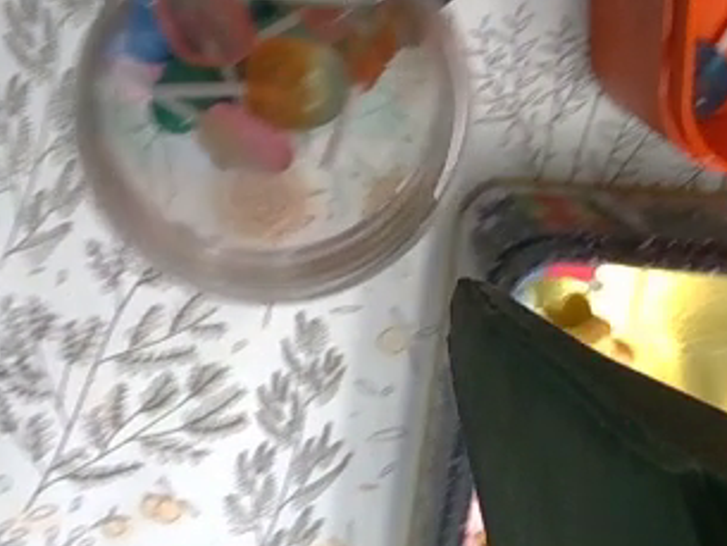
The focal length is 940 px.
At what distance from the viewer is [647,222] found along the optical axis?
261 mm

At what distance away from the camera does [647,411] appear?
98 mm

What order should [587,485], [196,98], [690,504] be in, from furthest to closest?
[196,98] → [587,485] → [690,504]

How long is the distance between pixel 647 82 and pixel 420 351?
114 millimetres

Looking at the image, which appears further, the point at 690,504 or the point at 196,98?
the point at 196,98

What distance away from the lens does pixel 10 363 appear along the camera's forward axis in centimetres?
29.5

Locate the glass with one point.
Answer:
(265, 160)

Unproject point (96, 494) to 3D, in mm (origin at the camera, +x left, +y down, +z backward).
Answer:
(92, 76, -319)

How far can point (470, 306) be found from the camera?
143 mm

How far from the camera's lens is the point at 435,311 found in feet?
0.99

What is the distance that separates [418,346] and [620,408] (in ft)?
0.68

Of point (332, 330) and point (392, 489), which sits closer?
point (332, 330)

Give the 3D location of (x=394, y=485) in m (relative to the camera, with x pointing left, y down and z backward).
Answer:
(-0.009, 0.070, -0.327)

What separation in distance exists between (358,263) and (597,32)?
13.0cm

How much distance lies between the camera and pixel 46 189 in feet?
0.89

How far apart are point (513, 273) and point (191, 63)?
0.320ft

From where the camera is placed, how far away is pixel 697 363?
0.31 metres

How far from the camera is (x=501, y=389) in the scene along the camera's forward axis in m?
0.13
